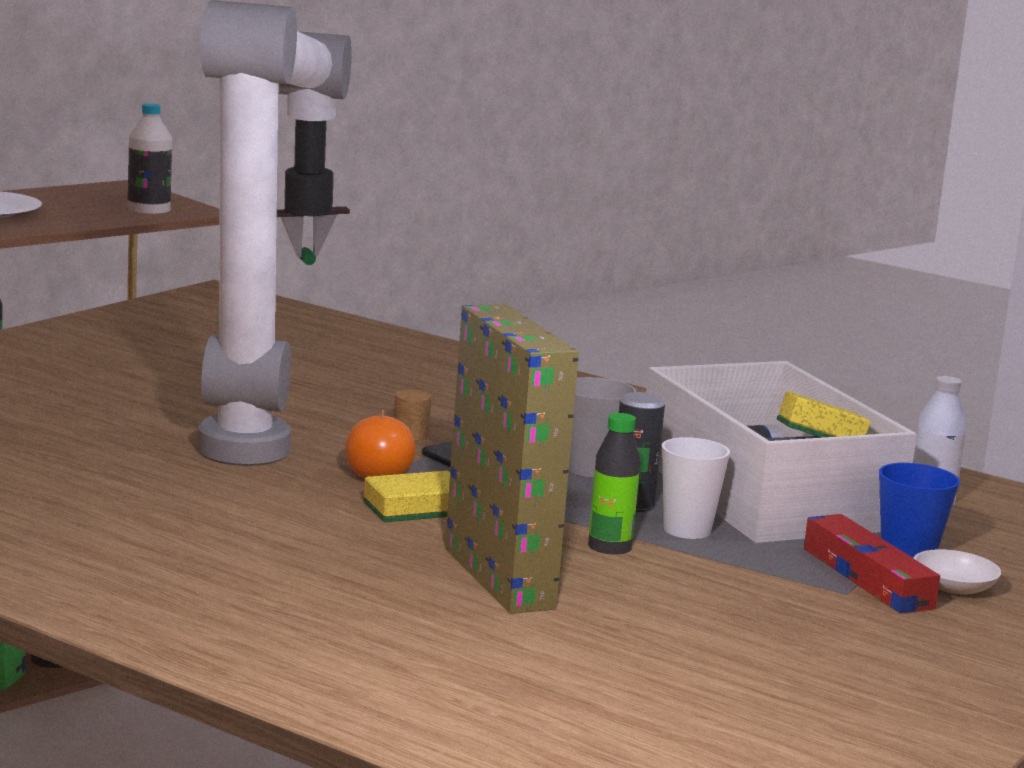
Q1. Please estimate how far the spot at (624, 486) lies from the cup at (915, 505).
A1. About 0.33 m, straight-line.

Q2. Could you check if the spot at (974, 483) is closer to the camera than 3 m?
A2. yes

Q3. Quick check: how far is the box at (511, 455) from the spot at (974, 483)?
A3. About 0.80 m.

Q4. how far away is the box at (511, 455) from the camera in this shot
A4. It's about 2.00 m away.

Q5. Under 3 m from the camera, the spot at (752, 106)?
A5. no

